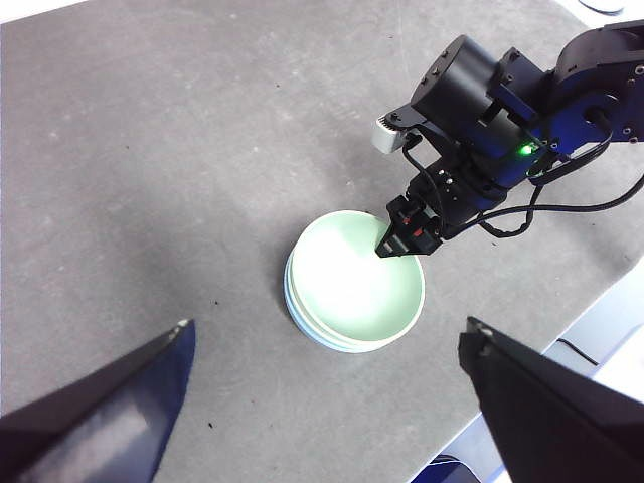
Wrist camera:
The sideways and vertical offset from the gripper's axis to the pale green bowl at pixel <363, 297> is 39 mm to the right and 167 mm down.
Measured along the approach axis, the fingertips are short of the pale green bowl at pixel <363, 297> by 345 mm.
